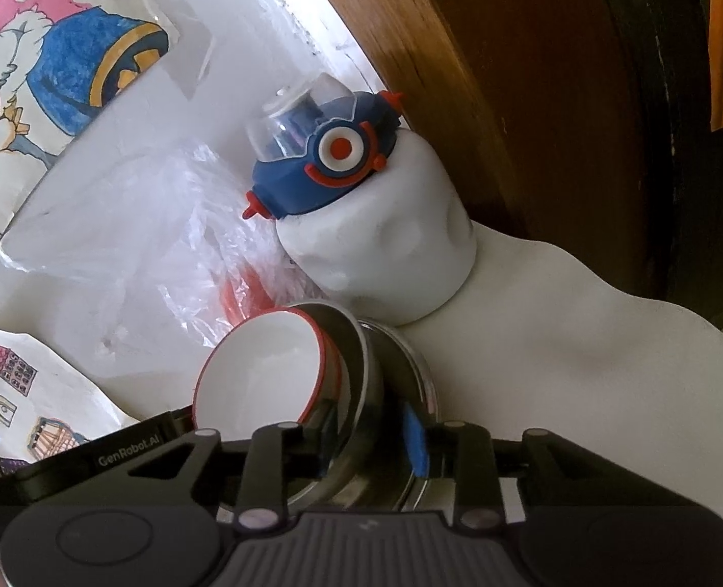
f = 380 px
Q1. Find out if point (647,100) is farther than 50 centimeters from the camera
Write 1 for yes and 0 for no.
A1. 0

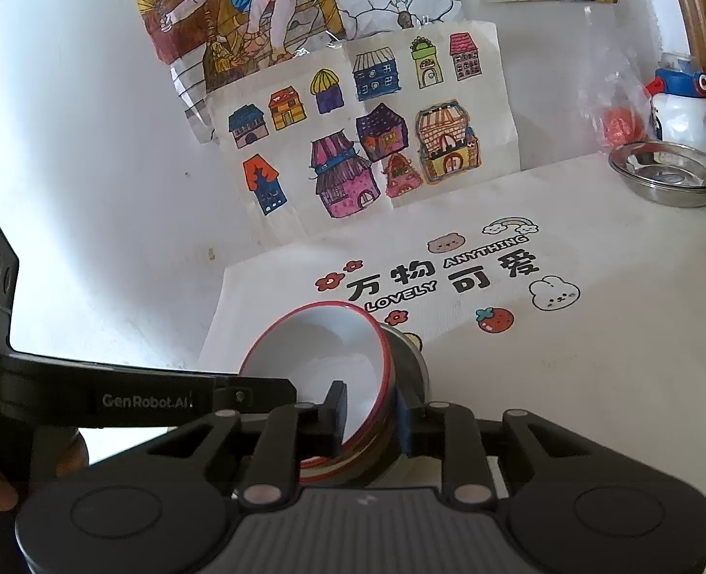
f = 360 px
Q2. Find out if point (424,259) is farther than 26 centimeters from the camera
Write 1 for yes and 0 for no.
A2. 1

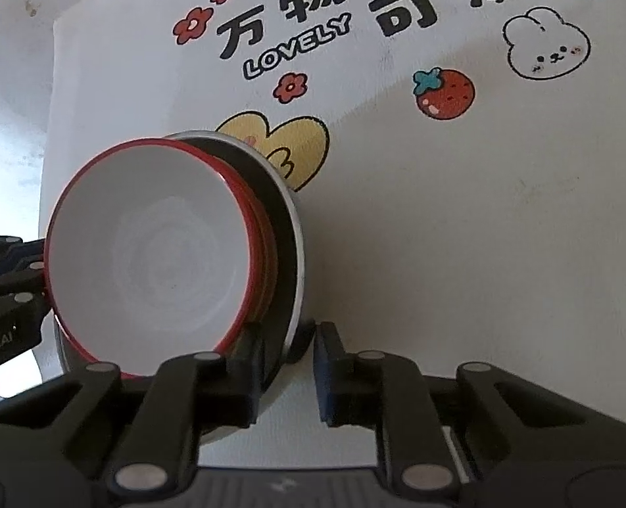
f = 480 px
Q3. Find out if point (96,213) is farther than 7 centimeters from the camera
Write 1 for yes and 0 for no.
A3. 1

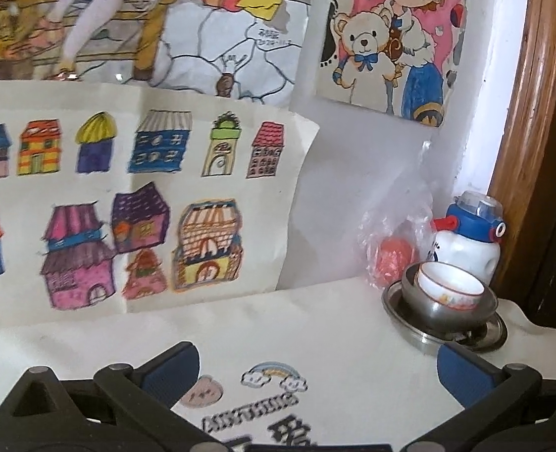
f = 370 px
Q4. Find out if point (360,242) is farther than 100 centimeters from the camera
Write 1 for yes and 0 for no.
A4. 0

